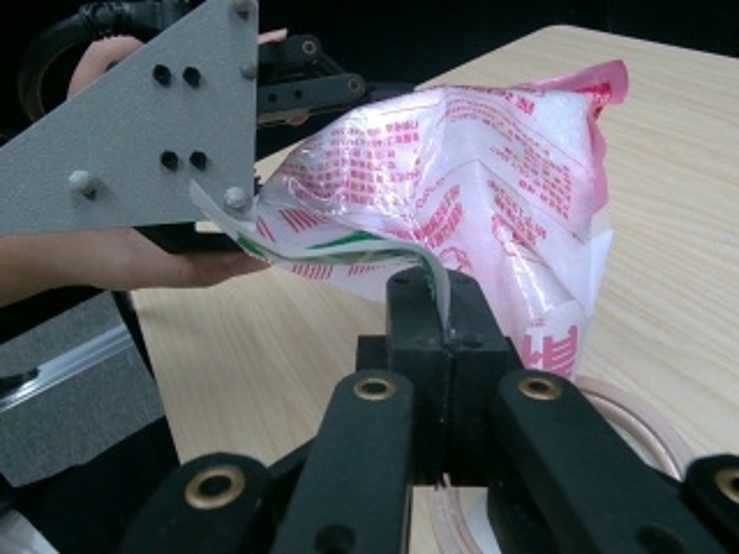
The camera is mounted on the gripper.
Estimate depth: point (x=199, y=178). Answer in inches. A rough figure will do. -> 5
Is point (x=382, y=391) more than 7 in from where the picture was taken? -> No.
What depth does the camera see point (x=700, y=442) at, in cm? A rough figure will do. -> 23
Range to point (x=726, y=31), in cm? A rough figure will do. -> 128
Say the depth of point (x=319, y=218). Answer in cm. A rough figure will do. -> 15
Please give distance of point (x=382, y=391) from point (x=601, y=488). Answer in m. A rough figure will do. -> 0.03
